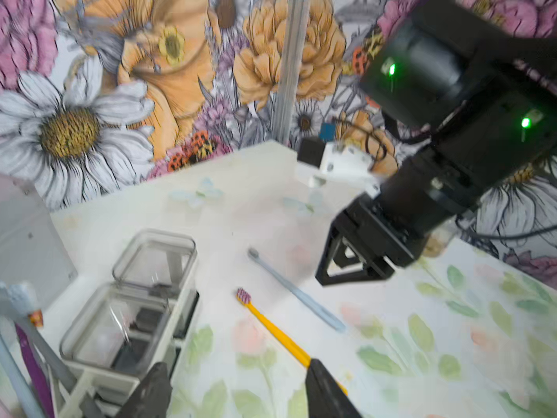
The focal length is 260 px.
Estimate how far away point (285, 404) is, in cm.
29.3
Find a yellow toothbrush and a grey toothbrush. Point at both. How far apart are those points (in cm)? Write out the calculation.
Yellow toothbrush: pixel (244, 296), depth ≈ 38.0 cm
Grey toothbrush: pixel (306, 300), depth ≈ 39.4 cm
Offset in the image plane ≈ 9.4 cm
Depth offset = 39.4 − 38.0 = 1.4 cm
Distance = √(offset in the image plane² + depth offset²) = √(9.4² + 1.4²) = 9.5 cm
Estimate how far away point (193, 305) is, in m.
0.358
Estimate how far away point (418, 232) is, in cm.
21.9
